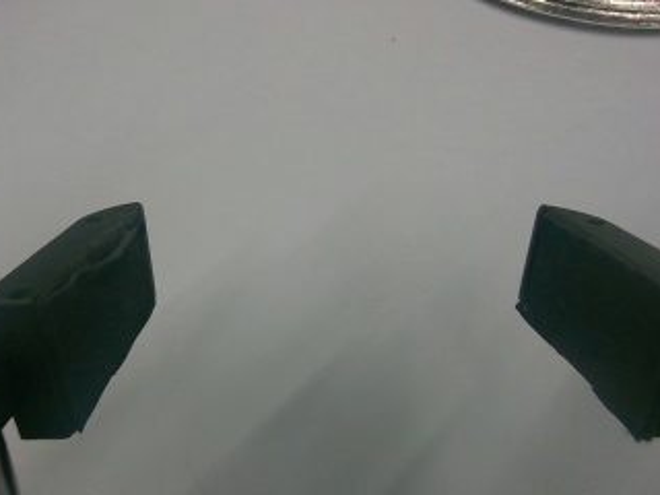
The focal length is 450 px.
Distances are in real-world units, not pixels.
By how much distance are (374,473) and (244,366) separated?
0.153 feet

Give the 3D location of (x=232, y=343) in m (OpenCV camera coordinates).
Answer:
(-0.030, 0.030, 0.137)

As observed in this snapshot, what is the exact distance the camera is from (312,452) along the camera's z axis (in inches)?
4.60

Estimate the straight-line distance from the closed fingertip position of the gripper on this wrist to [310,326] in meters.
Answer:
0.043

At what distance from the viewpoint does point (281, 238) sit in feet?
0.527

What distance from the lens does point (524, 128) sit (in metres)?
0.188

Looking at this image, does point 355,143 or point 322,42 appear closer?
point 355,143

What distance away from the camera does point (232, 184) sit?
17.8cm

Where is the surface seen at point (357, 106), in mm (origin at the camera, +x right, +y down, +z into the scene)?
(12, -64, 203)

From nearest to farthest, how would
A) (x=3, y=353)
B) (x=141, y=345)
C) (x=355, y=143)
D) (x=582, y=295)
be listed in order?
(x=3, y=353) < (x=582, y=295) < (x=141, y=345) < (x=355, y=143)

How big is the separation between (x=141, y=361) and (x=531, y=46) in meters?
0.224

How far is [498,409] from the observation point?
4.79 inches

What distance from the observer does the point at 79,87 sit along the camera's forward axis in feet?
0.744

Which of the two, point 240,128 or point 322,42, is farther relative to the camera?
point 322,42

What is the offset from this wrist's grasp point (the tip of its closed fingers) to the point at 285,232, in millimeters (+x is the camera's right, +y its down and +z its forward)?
(-16, -1, 54)

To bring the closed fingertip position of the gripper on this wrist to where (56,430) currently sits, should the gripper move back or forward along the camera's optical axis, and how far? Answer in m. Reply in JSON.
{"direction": "back", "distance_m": 0.044}

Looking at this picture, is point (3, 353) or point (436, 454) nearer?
point (3, 353)

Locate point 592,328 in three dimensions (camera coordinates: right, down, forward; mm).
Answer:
(47, 15, 81)

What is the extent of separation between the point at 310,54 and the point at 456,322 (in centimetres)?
16.1

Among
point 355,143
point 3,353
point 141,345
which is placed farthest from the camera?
point 355,143

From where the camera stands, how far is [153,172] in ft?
0.607

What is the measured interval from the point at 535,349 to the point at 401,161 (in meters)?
0.086

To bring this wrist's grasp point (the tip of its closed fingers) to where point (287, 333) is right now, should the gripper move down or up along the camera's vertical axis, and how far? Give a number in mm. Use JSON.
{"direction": "down", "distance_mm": 31}

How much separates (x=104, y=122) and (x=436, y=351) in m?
0.182

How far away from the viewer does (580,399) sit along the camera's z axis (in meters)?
0.123

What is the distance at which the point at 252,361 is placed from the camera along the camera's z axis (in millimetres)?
133

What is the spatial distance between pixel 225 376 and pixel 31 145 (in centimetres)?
15.4
